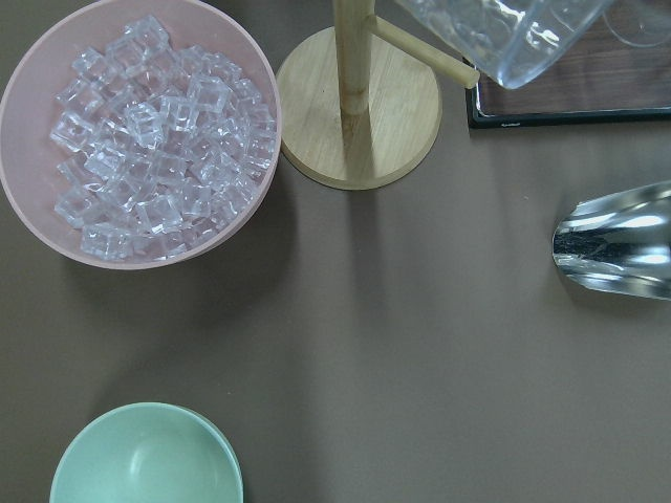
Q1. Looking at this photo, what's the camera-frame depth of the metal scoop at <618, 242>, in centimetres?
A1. 38.7 cm

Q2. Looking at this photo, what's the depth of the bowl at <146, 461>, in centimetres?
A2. 39.6 cm

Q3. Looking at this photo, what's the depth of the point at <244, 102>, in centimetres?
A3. 37.5 cm

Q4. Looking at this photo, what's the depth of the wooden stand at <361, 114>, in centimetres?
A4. 42.1 cm

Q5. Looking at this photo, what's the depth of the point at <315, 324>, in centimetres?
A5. 40.8 cm

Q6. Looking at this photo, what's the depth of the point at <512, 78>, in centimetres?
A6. 17.3 cm

